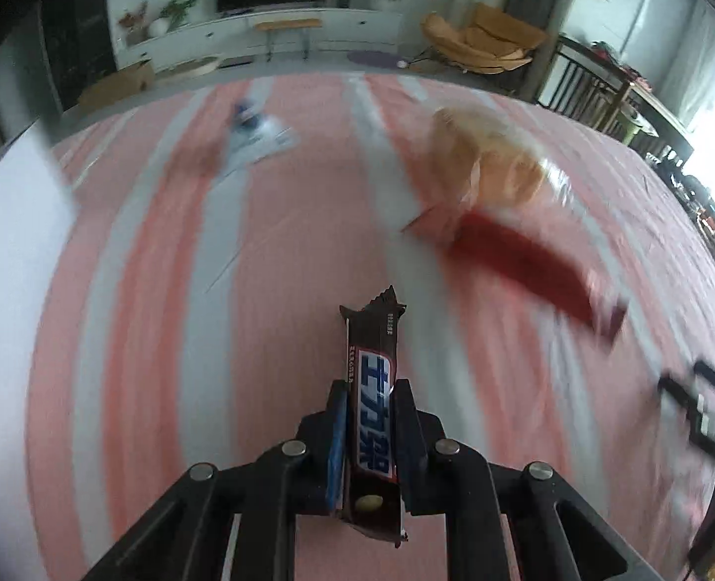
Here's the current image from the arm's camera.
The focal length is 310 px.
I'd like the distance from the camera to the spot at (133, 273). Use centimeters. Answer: 15.1
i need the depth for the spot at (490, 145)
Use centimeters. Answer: 16.9
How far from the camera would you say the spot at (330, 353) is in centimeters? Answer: 13.9
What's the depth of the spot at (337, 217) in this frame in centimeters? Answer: 18.5
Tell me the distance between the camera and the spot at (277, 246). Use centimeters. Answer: 16.9
